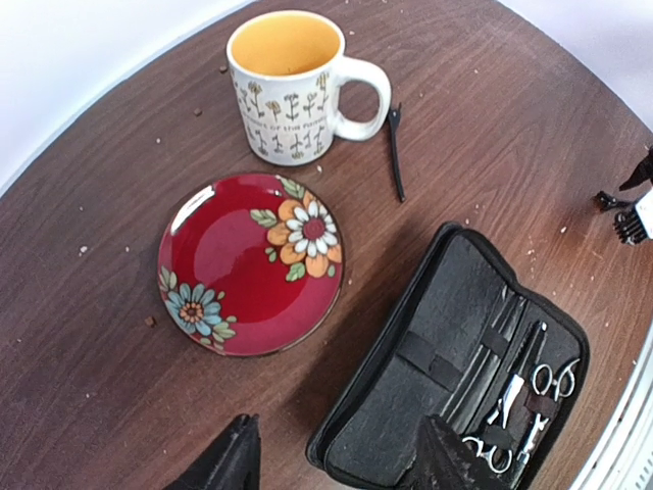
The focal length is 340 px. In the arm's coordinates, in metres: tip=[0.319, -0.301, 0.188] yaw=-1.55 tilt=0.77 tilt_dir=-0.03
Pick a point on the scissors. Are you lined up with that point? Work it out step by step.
Scissors: pixel (545, 382)
Spot straight below the gripper: (326, 396)
Offset right in the image ~ 0.201 m
Offset up in the image ~ -0.001 m
Image right, in the arm's axes = (cos(yaw), sin(yaw)) = (cos(-1.55), sin(-1.55)) = (0.021, -1.000)
Image up, in the arm's axes = (-sin(yaw), cos(yaw)) = (1.000, 0.021)
Move = offset right * image right + offset up * image up = 0.201 * (0.021, -1.000) + (-0.001) * (1.000, 0.021) = (0.003, -0.201) m
Goal = tip + move = (0.319, -0.301) + (0.003, -0.201) = (0.322, -0.502) m
Length of the move = sqrt(0.003**2 + (-0.201)**2) = 0.201 m
Lined up (within 0.02 m)? 0.201 >= 0.02, so no
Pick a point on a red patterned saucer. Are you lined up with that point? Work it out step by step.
Red patterned saucer: pixel (250, 250)
Spot straight below the gripper: (326, 396)
Offset right in the image ~ -0.067 m
Offset up in the image ~ 0.118 m
Image right, in the arm's axes = (cos(yaw), sin(yaw)) = (cos(-1.55), sin(-1.55)) = (0.021, -1.000)
Image up, in the arm's axes = (-sin(yaw), cos(yaw)) = (1.000, 0.021)
Move = offset right * image right + offset up * image up = -0.067 * (0.021, -1.000) + 0.118 * (1.000, 0.021) = (0.117, 0.069) m
Goal = tip + move = (0.319, -0.301) + (0.117, 0.069) = (0.436, -0.232) m
Length of the move = sqrt(0.117**2 + 0.069**2) = 0.136 m
Lined up (within 0.02 m)? 0.136 >= 0.02, so no
